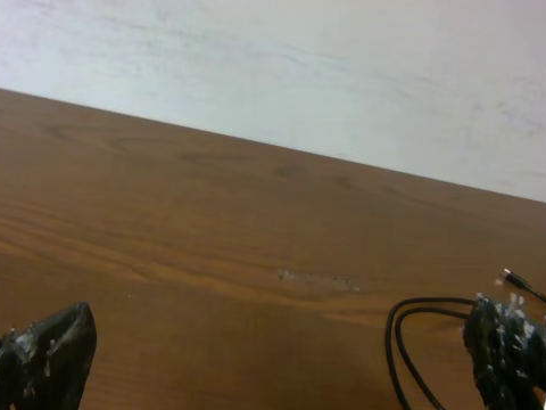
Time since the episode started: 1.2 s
1. Checking: how far is the pale wall @ (312, 68) from my camera right now, in m? A rough figure will do. Number only.
0.55
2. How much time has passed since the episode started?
1.2 seconds
3. Depth of the surface at (515, 370) from the viewer, in m? A rough figure will do. Number only.
0.07
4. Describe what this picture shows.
A brown wood-grain surface meets a pale background, with a looped black cable at the lower right and dark gripper fingers at both lower corners.
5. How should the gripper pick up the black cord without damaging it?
Grip it gently along a loose section and lift slowly, without pulling hard or bending it sharply.
6. 0.39 m: is the surface at (379, 137) farther than that from the camera? True or false?
true
7. How long would a straight line from the pale wall @ (312, 68) to the surface at (509, 236) be, in m? A rough figure will do. Number only.
0.37
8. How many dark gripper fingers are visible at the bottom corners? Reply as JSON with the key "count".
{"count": 2}
